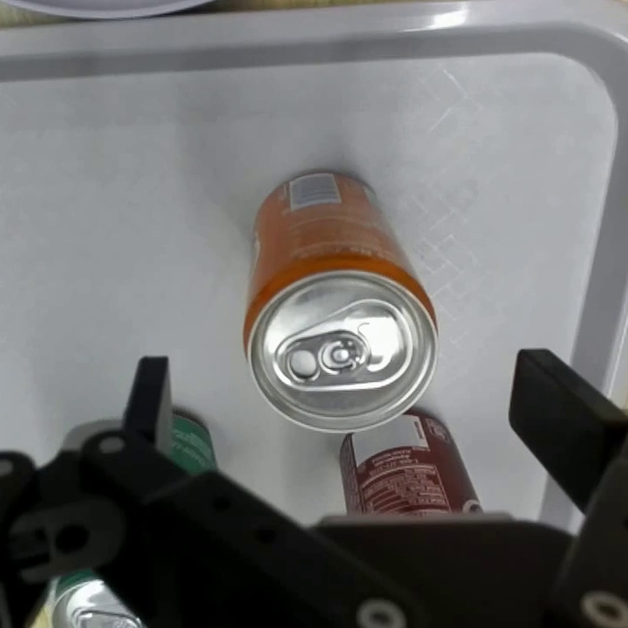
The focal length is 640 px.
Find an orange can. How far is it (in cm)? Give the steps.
Position in the image: (338, 321)
Endpoints: (245, 351), (409, 263)
Apparent span = √((409 - 245)² + (351 - 263)²) = 186 px
True span ≈ 5.2 cm
Depth = focal length × true span / apparent span = 640 × 5.2 / 186 = 17.9 cm
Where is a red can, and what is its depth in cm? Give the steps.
Position in the image: (404, 474)
Endpoints: (341, 469), (462, 459)
Apparent span = √((462 - 341)² + (469 - 459)²) = 121 px
True span ≈ 5.4 cm
Depth = focal length × true span / apparent span = 640 × 5.4 / 121 = 28.6 cm
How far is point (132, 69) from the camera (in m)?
0.249
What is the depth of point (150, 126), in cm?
26.0
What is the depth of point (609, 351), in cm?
27.7
